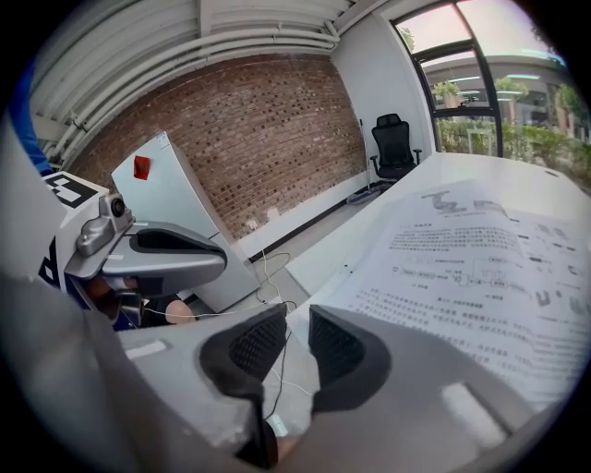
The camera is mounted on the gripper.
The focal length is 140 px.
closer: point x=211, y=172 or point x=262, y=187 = point x=211, y=172
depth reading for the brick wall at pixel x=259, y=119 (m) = 1.35
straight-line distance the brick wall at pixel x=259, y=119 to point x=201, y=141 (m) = 0.71
